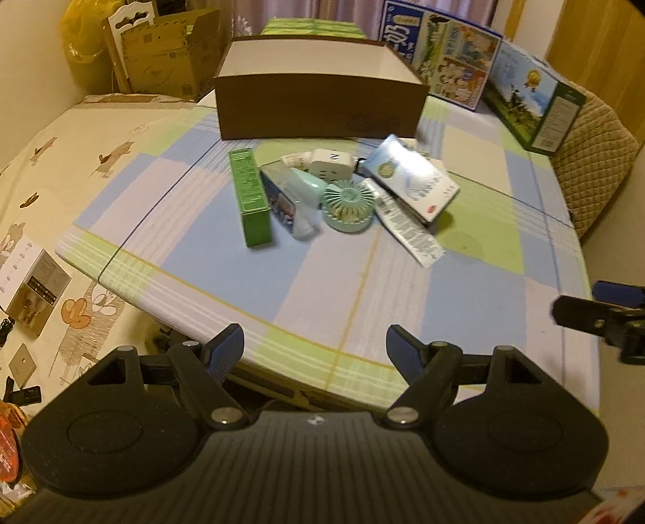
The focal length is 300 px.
What's the straight distance from point (227, 109) over to the white plug adapter at (333, 163)?
~7.3 inches

Taking depth into account, what's the distance between point (408, 400) and point (196, 125)?
~21.9 inches

Say the depth of the cardboard box at (166, 53).
~35.3 inches

Give me the direct distance from the green box at (250, 196) to point (186, 352).
~9.4 inches

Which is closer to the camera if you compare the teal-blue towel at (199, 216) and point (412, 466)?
No teal-blue towel in view, so I can't say.

